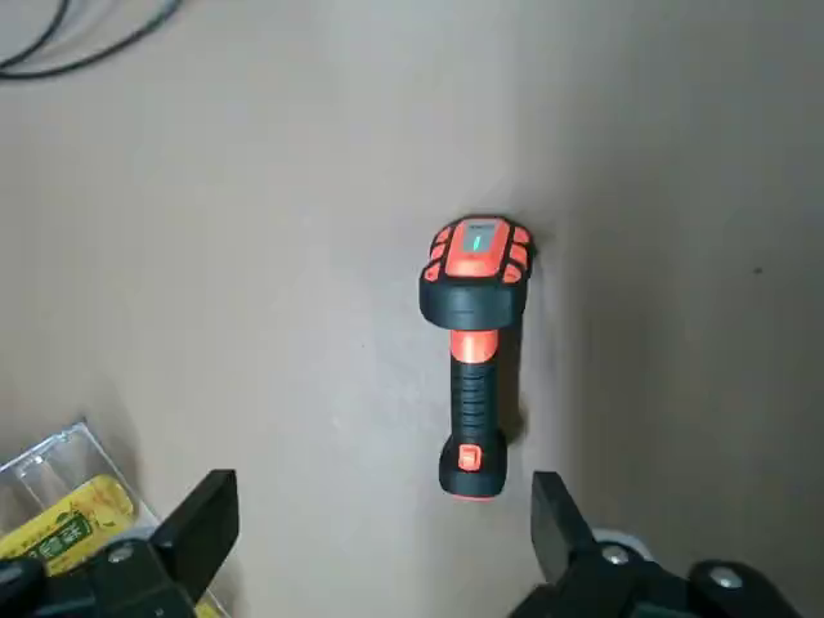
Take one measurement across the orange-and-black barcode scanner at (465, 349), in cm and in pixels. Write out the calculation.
Actual size ≈ 20.0 cm
Edge pixels: (448, 491), (483, 215)
Size in pixels = sqrt((483 - 448)^2 + (491 - 215)^2) = 278 px
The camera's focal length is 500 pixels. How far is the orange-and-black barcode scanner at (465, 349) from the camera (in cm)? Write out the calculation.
Distance = focal length * actual size / size in pixels = 500 * 20.0 / 278 = 36.0 cm
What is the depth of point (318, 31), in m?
0.379
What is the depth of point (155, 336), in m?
0.467
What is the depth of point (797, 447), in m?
0.362
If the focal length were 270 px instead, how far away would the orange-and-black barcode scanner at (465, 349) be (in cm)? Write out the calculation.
Distance = focal length * actual size / size in pixels = 270 * 20.0 / 278 = 19.4 cm
